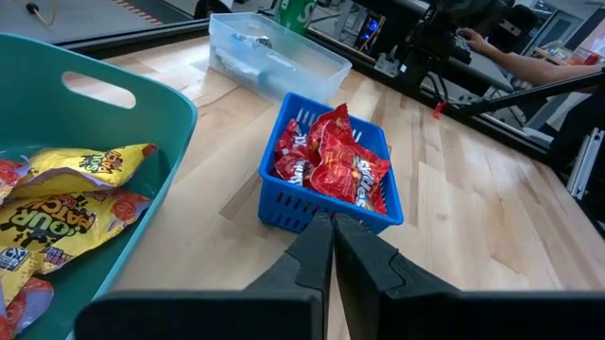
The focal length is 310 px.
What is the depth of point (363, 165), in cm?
26.1
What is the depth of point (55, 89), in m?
0.20
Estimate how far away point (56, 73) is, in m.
0.20
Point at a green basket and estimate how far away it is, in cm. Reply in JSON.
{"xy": [51, 117], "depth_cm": 21.3}
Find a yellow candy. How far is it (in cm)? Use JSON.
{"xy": [68, 170], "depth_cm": 17.0}
